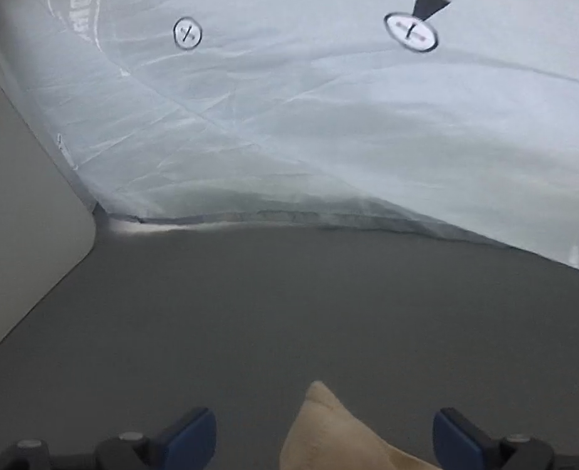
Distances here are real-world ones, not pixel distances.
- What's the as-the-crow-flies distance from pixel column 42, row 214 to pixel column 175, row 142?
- 27.1 centimeters
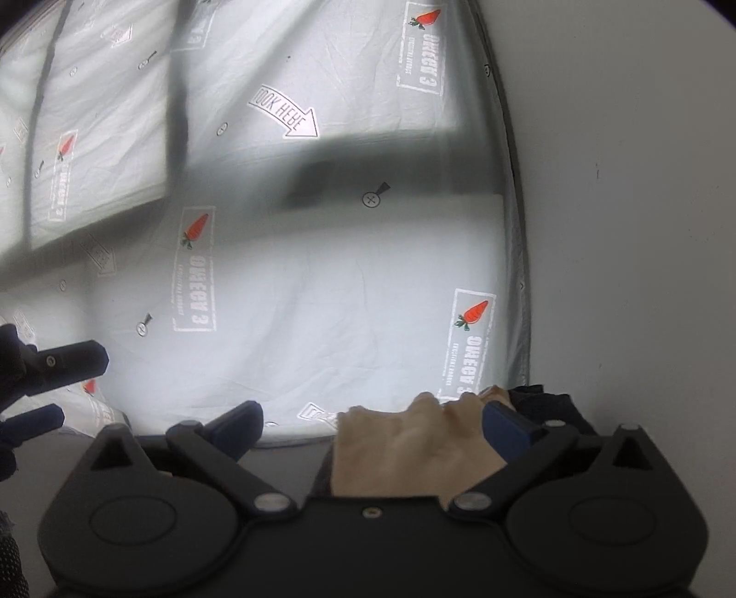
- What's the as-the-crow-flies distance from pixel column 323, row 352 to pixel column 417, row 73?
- 52.3 centimeters
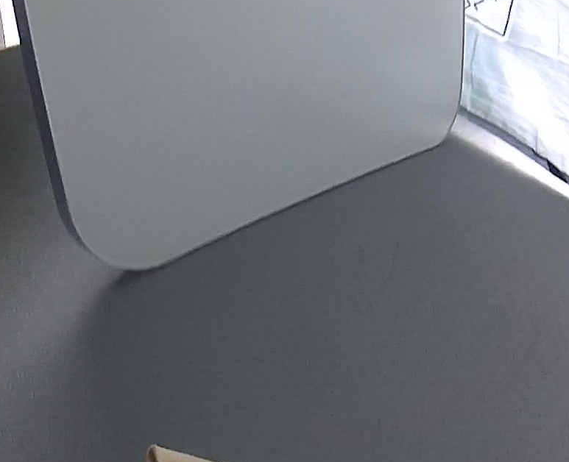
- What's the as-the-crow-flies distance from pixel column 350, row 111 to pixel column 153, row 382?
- 23.7 centimeters
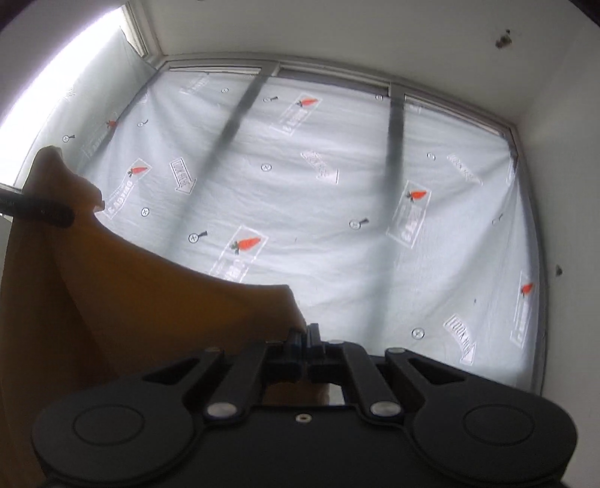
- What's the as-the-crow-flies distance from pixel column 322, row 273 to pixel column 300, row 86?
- 73.4 centimeters
